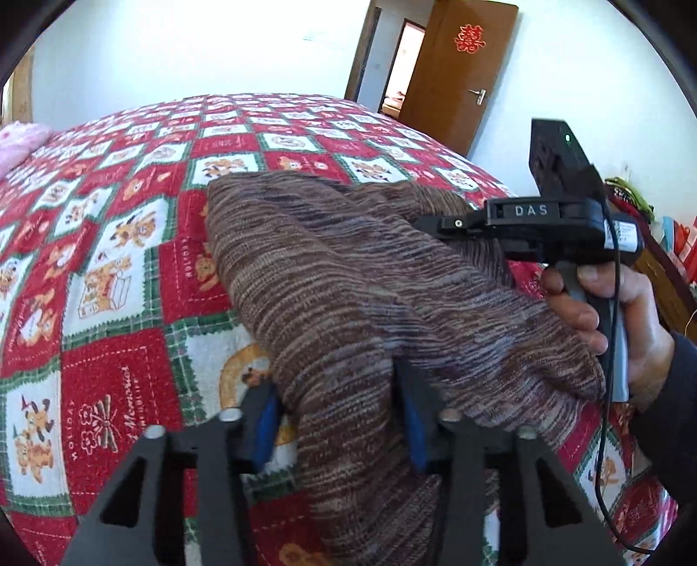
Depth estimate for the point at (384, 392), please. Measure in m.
about 0.098 meters
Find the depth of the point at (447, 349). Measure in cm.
about 12.6 centimeters
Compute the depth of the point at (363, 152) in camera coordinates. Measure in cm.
about 38.9 centimeters
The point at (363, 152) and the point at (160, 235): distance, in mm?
about 338 millimeters
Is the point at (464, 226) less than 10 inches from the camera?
yes
